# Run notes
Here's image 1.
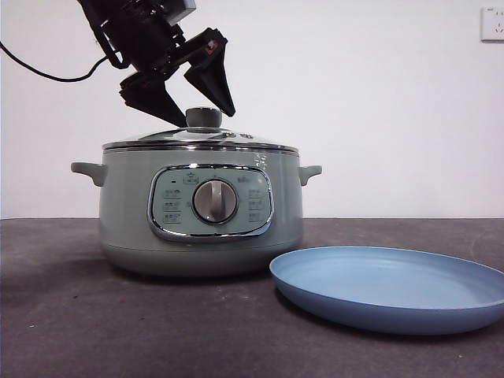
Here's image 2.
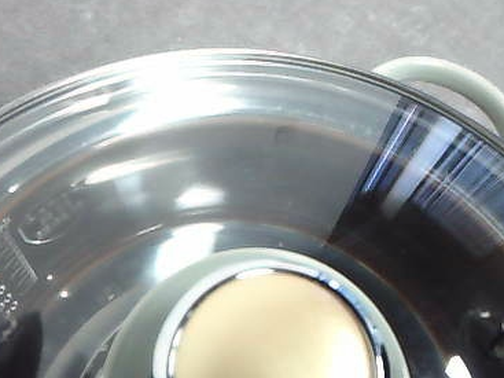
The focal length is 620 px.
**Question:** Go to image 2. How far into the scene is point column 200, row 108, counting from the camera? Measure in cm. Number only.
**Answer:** 22.6

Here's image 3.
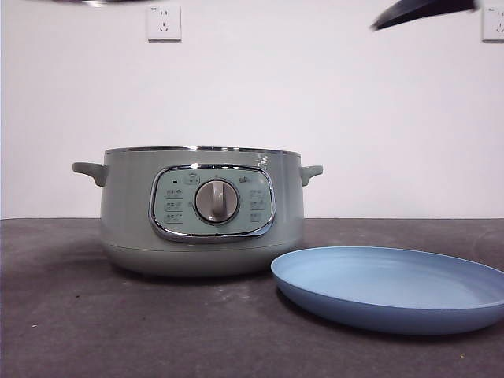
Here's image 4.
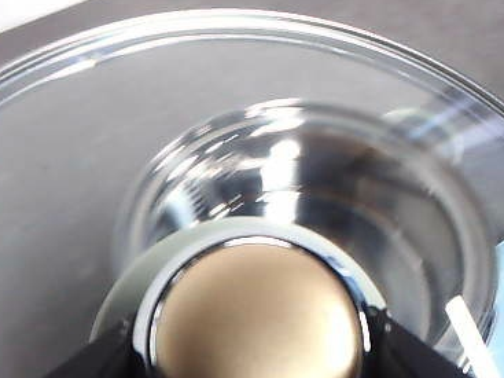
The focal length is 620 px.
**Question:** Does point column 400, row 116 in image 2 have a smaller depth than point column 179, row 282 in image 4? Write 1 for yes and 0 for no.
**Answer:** 0

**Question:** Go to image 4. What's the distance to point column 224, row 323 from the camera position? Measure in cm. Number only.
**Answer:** 11.0

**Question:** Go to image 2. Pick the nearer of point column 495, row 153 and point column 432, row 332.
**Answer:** point column 495, row 153

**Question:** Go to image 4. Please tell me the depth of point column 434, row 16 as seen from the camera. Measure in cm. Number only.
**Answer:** 74.0

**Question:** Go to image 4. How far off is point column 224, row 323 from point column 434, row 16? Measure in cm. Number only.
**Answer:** 70.4

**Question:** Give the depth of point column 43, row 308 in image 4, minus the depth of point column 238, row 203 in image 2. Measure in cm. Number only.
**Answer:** 18.0

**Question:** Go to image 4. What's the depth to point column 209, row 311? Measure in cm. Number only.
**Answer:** 11.1

